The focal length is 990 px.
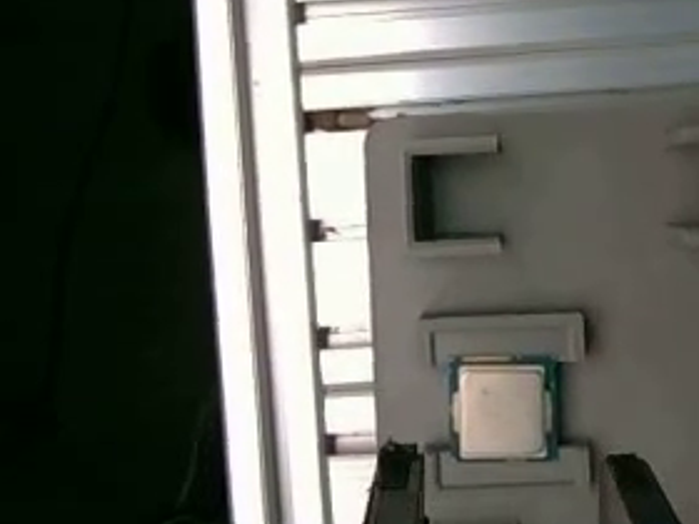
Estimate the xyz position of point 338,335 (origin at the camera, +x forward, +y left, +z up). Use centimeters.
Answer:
(37.4, 0.3, -2.7)

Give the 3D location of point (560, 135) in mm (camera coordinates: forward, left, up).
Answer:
(349, -76, 45)

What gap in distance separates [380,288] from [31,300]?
99.9cm

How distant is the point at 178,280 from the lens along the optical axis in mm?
1253

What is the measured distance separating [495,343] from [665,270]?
6.6 cm

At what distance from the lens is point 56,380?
1284 millimetres

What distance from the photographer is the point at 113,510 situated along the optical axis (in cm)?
129.1

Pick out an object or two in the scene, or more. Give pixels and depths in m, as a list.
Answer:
- cpu [488,410]: 0.348 m

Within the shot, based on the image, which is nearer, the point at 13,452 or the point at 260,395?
the point at 260,395

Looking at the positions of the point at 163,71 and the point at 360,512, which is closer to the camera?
the point at 360,512

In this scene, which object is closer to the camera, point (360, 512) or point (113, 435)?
point (360, 512)

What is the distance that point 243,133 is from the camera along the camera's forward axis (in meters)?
0.371

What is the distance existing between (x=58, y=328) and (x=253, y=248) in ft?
3.155

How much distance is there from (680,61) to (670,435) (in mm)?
136

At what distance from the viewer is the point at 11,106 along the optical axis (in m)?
1.258

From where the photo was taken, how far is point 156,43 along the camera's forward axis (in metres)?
1.231

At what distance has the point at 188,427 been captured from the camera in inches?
49.91

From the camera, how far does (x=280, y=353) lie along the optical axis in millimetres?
377
